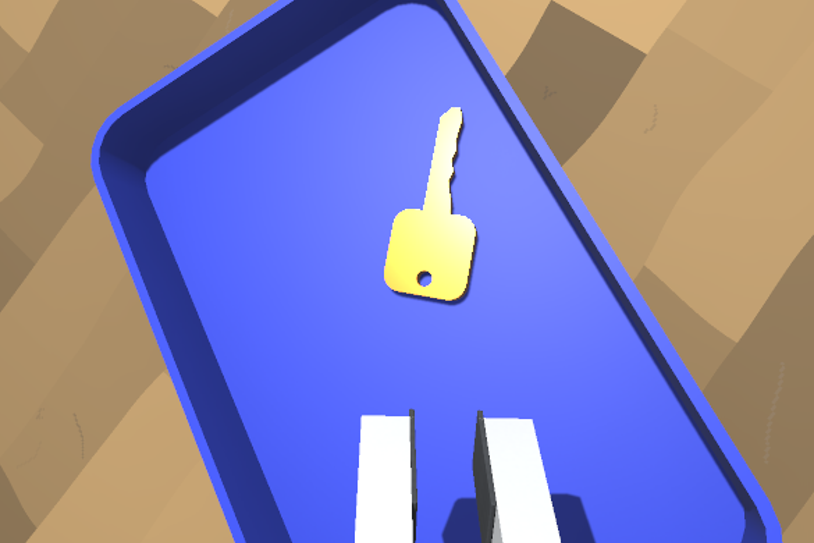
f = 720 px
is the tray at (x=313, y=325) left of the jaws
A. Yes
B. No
A
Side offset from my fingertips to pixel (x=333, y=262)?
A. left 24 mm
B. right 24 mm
A
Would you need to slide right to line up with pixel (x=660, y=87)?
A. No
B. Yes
B
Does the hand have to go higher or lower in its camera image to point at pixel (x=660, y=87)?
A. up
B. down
A
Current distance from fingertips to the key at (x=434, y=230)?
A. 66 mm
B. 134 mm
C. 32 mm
A
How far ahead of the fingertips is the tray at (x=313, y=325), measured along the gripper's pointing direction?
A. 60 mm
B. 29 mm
A
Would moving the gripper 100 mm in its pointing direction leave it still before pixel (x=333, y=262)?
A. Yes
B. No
B
